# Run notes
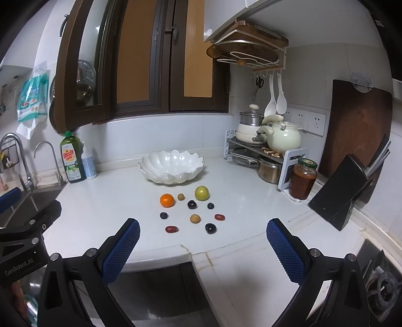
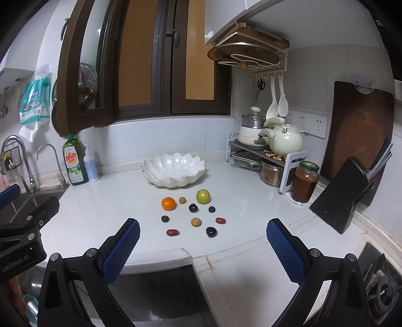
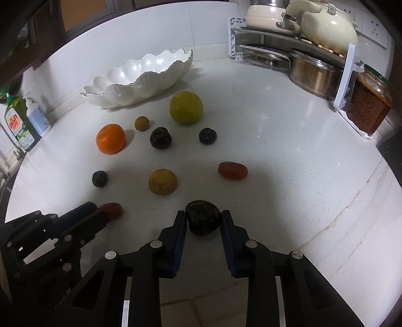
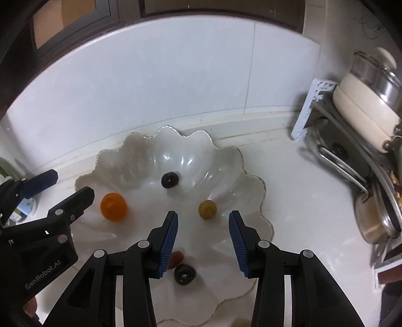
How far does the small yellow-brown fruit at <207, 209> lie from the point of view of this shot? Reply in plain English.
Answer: Approximately 21.3 cm.
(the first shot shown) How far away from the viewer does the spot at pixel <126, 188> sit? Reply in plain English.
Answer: I'd estimate 56.2 cm.
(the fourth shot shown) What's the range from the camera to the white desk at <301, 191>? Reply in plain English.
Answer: Somewhere near 25.3 cm.
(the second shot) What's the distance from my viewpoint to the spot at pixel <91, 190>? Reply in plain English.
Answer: Looks like 55.5 cm.
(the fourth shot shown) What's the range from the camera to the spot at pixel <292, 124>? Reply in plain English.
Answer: Maybe 34.9 cm.
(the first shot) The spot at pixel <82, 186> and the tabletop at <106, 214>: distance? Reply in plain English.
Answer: Just about 27.9 cm.
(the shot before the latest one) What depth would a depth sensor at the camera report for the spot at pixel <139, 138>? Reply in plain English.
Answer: Looks like 20.9 cm.
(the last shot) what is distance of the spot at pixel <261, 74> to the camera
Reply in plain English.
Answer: Somewhere near 23.8 cm.
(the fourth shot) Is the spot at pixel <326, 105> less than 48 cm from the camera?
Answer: yes
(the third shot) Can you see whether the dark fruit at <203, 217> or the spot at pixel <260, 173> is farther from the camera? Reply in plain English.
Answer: The spot at pixel <260, 173> is more distant.
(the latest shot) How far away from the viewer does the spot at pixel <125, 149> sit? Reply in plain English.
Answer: The camera is 24.2 cm from the spot at pixel <125, 149>.
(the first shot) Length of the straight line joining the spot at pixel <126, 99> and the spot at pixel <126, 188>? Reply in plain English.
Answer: It comes to 54.1 cm.
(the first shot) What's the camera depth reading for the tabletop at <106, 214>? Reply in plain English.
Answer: The tabletop at <106, 214> sits about 41.4 cm away.
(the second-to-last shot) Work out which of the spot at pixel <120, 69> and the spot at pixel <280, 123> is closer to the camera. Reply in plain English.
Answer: The spot at pixel <280, 123>, I think.
